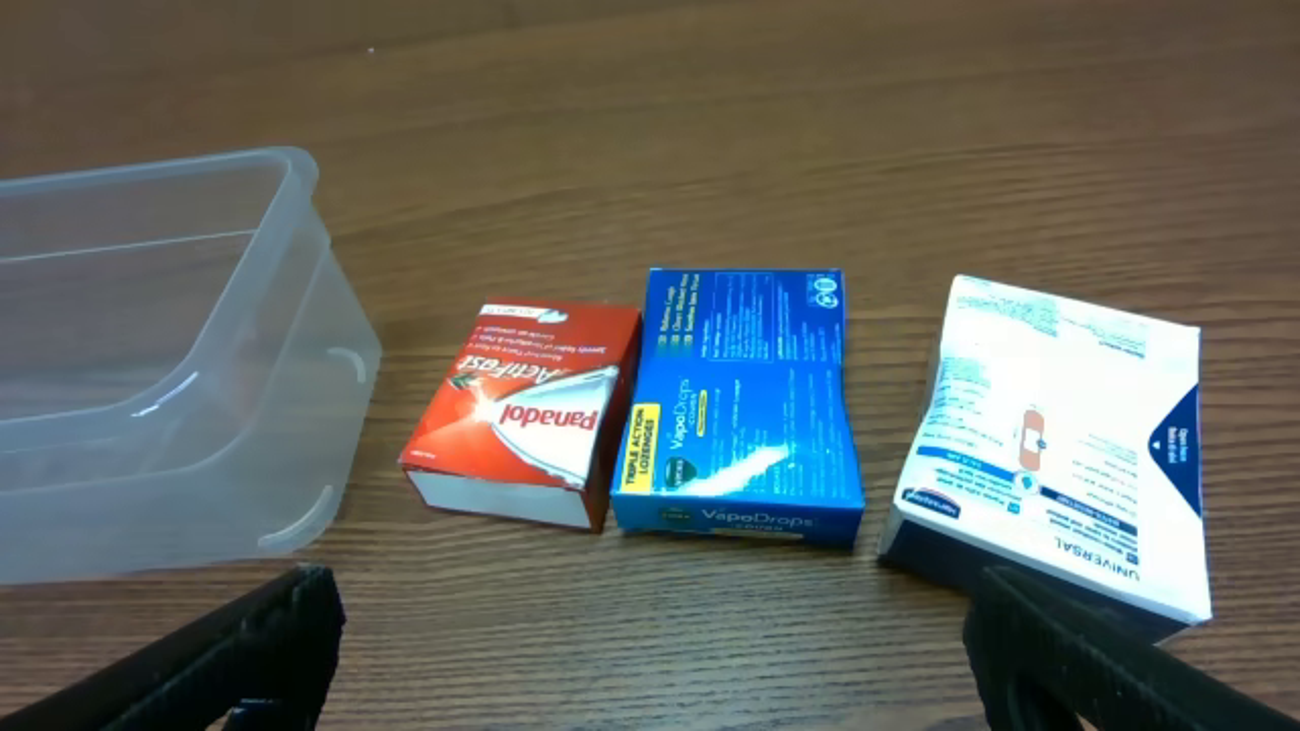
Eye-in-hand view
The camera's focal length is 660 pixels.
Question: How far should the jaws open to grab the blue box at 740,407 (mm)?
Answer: Roughly 73 mm

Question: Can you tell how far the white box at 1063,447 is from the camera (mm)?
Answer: Roughly 197 mm

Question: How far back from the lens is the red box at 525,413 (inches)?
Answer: Roughly 9.4 in

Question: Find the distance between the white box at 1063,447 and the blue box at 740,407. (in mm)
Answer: Roughly 99 mm

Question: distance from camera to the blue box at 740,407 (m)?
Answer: Roughly 0.229 m

